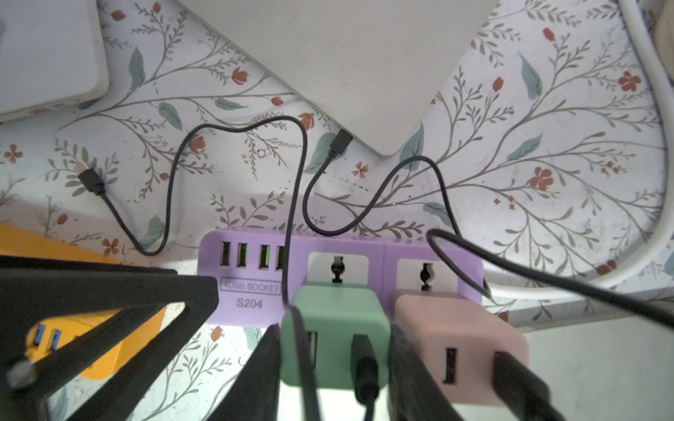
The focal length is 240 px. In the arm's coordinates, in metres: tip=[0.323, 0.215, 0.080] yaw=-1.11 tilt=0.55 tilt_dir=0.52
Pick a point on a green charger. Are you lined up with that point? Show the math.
Green charger: at (340, 309)
Spot straight below the gripper: (335, 340)
Error right in the picture ≈ 0.002 m
Error up in the picture ≈ 0.013 m
Picture right, in the arm's axes = (cos(yaw), sin(yaw)) = (cos(-1.11), sin(-1.11)) = (0.445, -0.896)
Picture up, in the arm's axes = (-sin(yaw), cos(yaw)) = (0.896, 0.445)
Move = error right × picture right + error up × picture up = 0.002 × (0.445, -0.896) + 0.013 × (0.896, 0.445) = (0.013, 0.004) m
New position = tip + move = (0.323, 0.215) + (0.013, 0.004) = (0.336, 0.219) m
Length of the move = √(0.013² + 0.004²) = 0.014 m
Lined up (within 0.02 m)? 0.014 < 0.02, so yes
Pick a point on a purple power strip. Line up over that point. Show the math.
Purple power strip: at (249, 284)
Spot straight below the gripper: (335, 340)
Error right in the picture ≈ -0.048 m
Error up in the picture ≈ 0.013 m
Picture right, in the arm's axes = (cos(yaw), sin(yaw)) = (cos(-1.11), sin(-1.11)) = (0.445, -0.896)
Picture up, in the arm's axes = (-sin(yaw), cos(yaw)) = (0.896, 0.445)
Move = error right × picture right + error up × picture up = -0.048 × (0.445, -0.896) + 0.013 × (0.896, 0.445) = (-0.010, 0.049) m
New position = tip + move = (0.323, 0.215) + (-0.010, 0.049) = (0.313, 0.264) m
Length of the move = √((-0.010)² + 0.049²) = 0.050 m
Lined up to begin with (within 0.02 m)? 0.050 ≥ 0.02, so no
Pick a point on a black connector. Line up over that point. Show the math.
Black connector: at (90, 179)
Spot straight below the gripper: (335, 340)
Error right in the picture ≈ -0.169 m
Error up in the picture ≈ 0.071 m
Picture right, in the arm's axes = (cos(yaw), sin(yaw)) = (cos(-1.11), sin(-1.11)) = (0.445, -0.896)
Picture up, in the arm's axes = (-sin(yaw), cos(yaw)) = (0.896, 0.445)
Move = error right × picture right + error up × picture up = -0.169 × (0.445, -0.896) + 0.071 × (0.896, 0.445) = (-0.012, 0.183) m
New position = tip + move = (0.323, 0.215) + (-0.012, 0.183) = (0.311, 0.398) m
Length of the move = √((-0.012)² + 0.183²) = 0.183 m
Lined up to begin with (within 0.02 m)? 0.183 ≥ 0.02, so no
